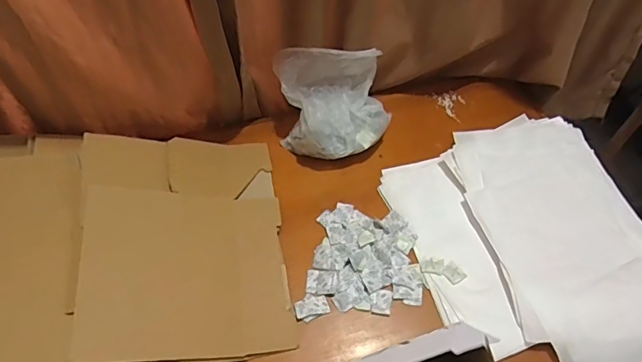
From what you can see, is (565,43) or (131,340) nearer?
(131,340)

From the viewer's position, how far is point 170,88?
83.3 centimetres

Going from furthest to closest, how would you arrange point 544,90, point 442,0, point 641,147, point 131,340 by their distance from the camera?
point 641,147
point 544,90
point 442,0
point 131,340

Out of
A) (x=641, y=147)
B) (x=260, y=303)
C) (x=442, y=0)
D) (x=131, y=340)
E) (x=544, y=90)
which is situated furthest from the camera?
(x=641, y=147)

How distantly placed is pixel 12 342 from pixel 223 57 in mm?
508

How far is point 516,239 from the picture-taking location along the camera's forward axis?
0.778m

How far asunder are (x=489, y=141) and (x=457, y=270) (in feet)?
0.877

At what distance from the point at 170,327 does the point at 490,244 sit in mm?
528

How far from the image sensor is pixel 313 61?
818mm

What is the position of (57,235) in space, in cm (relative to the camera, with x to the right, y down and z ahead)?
(-38.9, 8.1, 68.4)

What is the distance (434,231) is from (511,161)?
20.4 centimetres

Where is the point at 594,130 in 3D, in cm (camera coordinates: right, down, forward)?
(66.5, -12.2, 115.1)

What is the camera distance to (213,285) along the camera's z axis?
2.424 feet

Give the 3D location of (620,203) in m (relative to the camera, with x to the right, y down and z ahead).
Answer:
(0.522, 0.039, 0.823)

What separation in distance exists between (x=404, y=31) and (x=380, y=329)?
546 millimetres

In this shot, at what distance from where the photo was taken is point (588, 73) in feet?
3.441

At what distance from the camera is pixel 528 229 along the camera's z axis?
2.603 ft

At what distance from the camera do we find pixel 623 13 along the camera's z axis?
3.058 ft

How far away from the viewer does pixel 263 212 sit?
0.824 metres

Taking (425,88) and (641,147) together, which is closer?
(425,88)

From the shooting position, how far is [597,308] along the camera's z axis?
712mm

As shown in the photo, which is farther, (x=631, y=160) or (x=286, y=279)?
(x=631, y=160)

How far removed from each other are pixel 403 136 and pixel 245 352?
50.9 cm
